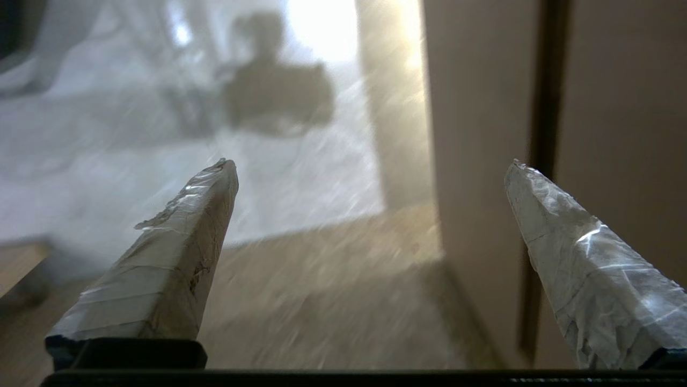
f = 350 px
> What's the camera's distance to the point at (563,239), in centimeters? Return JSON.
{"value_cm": 8.0}
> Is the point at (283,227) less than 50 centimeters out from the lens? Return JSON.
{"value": false}
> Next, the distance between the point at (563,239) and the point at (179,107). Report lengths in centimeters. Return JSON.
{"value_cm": 77.5}
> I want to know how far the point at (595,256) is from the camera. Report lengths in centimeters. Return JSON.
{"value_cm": 7.3}
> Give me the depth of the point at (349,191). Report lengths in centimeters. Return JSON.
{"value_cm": 84.2}
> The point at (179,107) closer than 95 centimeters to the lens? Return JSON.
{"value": true}
